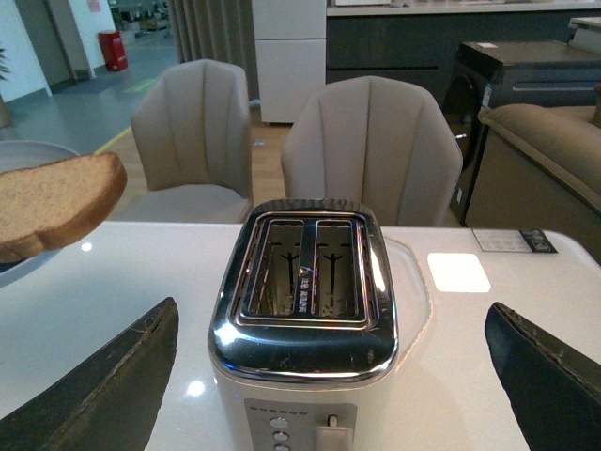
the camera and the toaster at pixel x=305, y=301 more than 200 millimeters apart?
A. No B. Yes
B

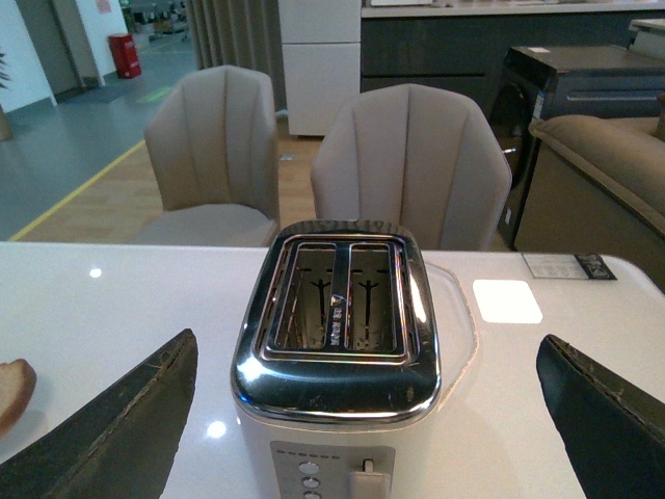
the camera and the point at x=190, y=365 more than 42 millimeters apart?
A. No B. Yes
B

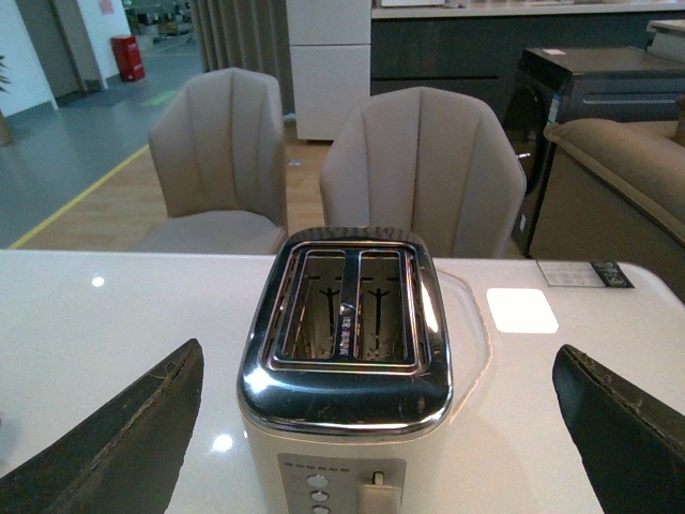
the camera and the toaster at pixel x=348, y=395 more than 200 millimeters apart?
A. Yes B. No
A

